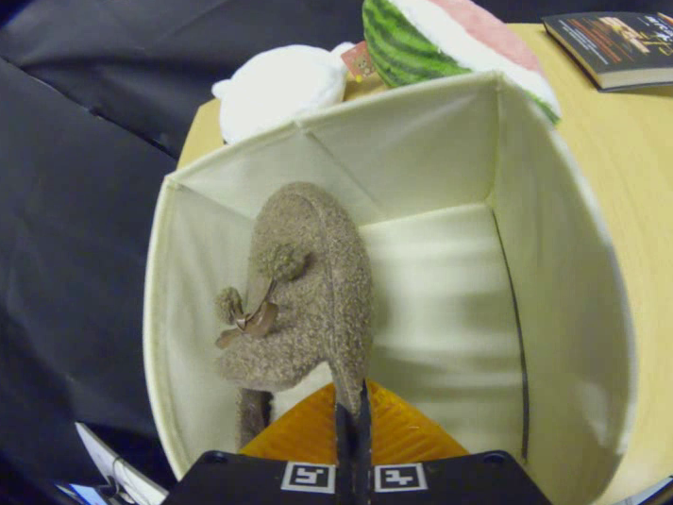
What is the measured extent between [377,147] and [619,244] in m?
0.233

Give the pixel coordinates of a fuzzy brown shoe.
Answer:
(305, 283)

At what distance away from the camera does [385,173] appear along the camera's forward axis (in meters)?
0.185

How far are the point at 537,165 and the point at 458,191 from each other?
10.7 cm

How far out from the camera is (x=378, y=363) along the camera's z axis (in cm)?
22.0

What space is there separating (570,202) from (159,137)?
0.905 meters

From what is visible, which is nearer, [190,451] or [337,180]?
[190,451]

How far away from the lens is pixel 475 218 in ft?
0.759

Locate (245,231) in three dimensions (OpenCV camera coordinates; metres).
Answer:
(-0.067, -0.017, 0.216)

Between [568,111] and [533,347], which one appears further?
[568,111]

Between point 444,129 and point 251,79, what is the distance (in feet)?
0.827

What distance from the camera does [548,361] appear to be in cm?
12.7

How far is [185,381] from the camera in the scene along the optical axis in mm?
142

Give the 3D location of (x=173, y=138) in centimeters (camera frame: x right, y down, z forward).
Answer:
(-46.1, -35.7, 69.8)

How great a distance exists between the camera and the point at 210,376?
0.157 meters

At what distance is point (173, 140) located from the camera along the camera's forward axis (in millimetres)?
707

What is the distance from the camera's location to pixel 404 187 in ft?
0.670

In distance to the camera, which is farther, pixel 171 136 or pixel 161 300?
pixel 171 136
